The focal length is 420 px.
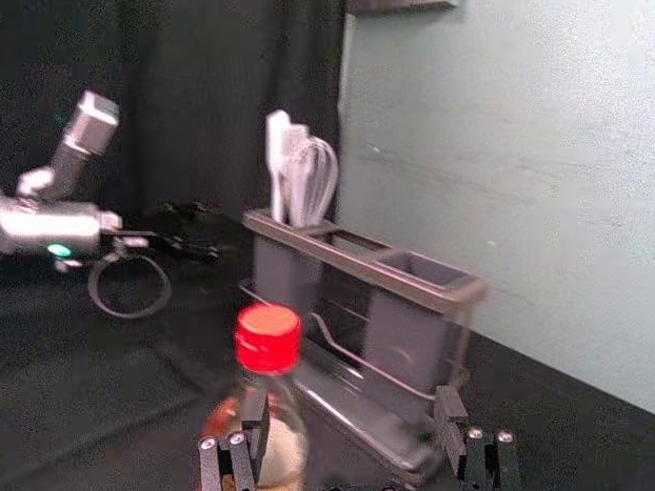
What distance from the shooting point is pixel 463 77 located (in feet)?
2.65

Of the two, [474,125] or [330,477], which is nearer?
[330,477]

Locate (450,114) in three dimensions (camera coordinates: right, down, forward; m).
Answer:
(0.248, -0.267, 0.841)

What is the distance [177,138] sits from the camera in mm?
884

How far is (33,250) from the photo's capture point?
0.42 meters

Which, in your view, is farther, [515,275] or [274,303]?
[515,275]

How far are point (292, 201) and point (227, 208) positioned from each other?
0.64 metres

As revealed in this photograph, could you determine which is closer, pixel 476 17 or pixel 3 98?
pixel 3 98

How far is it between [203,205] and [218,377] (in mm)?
231

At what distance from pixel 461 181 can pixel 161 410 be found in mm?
697

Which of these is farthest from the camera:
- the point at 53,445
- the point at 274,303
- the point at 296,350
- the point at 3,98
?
the point at 3,98

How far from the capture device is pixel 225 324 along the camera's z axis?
1.696 ft

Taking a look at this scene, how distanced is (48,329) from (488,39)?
834 mm

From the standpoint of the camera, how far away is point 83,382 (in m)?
0.40

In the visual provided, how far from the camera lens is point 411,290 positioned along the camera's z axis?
290mm

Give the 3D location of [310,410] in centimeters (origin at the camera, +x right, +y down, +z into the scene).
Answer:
(-1.6, 15.6, 38.9)

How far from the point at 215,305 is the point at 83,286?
184 millimetres

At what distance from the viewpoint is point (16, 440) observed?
32.6 centimetres

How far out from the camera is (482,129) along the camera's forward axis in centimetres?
80.1

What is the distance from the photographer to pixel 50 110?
728 mm

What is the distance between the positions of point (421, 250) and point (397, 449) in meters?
0.64

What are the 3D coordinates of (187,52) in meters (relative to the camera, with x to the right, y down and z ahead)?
(-0.283, -0.394, 0.837)

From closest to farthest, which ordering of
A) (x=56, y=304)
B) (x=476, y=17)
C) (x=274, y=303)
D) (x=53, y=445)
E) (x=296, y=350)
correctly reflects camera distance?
(x=296, y=350), (x=53, y=445), (x=274, y=303), (x=56, y=304), (x=476, y=17)
